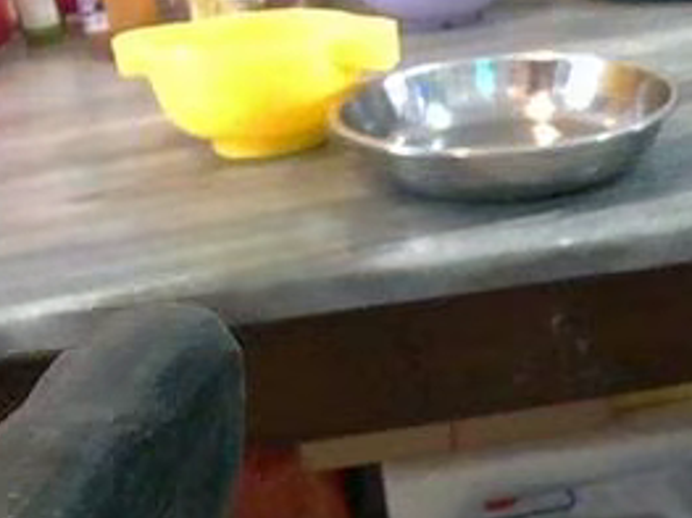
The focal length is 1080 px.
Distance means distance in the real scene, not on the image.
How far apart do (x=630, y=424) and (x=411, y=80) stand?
1.892 feet

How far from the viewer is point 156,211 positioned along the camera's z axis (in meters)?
0.492

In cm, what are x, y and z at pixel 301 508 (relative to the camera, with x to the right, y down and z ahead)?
(-4.1, 24.3, 104.4)

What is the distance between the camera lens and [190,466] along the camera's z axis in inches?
3.50

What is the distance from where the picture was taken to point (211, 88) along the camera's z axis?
0.513m

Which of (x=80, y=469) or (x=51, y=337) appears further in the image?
(x=51, y=337)

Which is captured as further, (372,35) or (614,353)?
(372,35)

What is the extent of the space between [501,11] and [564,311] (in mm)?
426

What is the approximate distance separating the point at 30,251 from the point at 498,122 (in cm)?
22.5

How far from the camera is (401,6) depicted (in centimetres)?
76.5

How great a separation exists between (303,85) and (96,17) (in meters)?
0.320

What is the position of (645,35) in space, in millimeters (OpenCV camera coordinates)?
(200, -150, 698)

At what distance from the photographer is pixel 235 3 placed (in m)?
0.764

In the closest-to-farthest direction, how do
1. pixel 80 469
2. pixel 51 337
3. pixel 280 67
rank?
pixel 80 469, pixel 51 337, pixel 280 67

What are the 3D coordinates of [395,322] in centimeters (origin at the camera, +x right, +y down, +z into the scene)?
(2.1, 2.5, 42.8)

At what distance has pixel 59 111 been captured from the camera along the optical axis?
0.681 meters

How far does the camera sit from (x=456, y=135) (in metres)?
0.522

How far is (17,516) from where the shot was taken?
6.8 cm

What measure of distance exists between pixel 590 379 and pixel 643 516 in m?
0.508

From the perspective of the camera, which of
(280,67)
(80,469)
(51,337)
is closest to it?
(80,469)

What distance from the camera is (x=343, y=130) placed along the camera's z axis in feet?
1.552

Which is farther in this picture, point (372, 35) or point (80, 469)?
point (372, 35)

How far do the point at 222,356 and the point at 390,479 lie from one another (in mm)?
909
